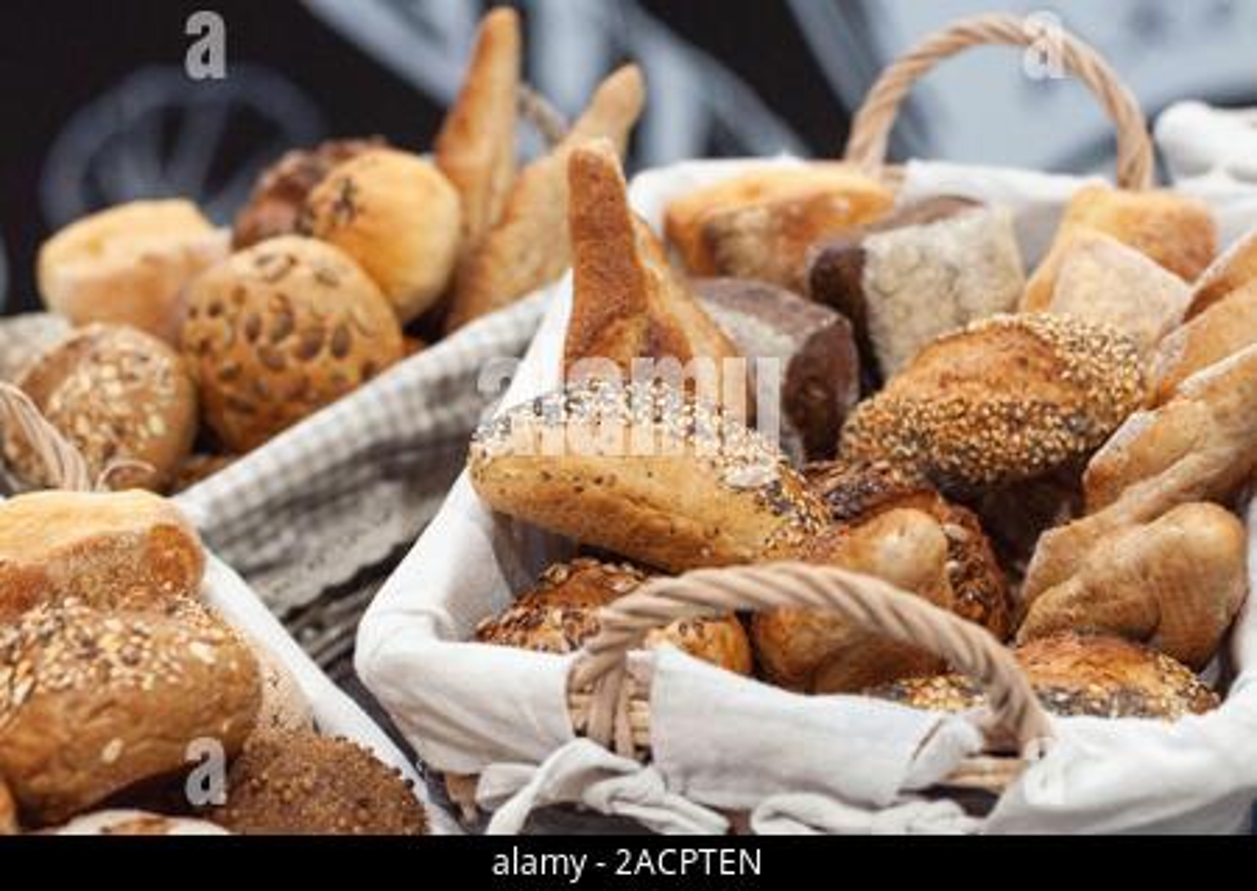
Is the golden baked bread @ (643, 476) more distant from the camera than 160 cm?
=> no
Measure how much further back point (920, 459) is relative to the basket handle @ (800, 596). (in cm) Number only.
=> 20.7
Depth of point (655, 716) from the viewer in cm? Number only.
=> 82.0
Quick sanity check: the dark rye bread @ (800, 356) more than 50 cm out from the camera?
=> yes
Checking: how far is point (655, 716) from the golden baked bread @ (643, 476) in cm? Number only.
=> 10.9
What's the z-distance of point (596, 303) from the camera in cm? Number only.
=> 99.9
please estimate depth for point (800, 398)
(in cm) Number only.
=> 104.7
